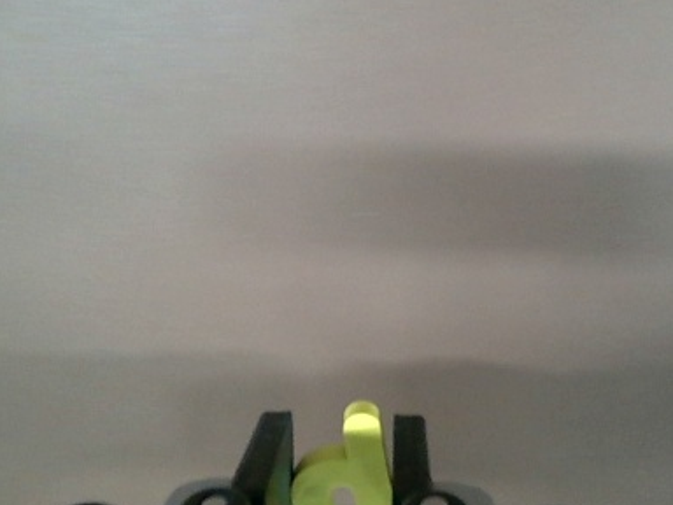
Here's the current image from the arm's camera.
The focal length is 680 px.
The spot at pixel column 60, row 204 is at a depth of 21.1 centimetres.
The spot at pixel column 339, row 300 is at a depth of 21.2 centimetres.
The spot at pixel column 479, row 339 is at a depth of 21.1 centimetres.
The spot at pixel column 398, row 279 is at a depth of 20.9 centimetres.
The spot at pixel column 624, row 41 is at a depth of 18.8 centimetres.
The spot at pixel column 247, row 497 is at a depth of 12.7 centimetres.
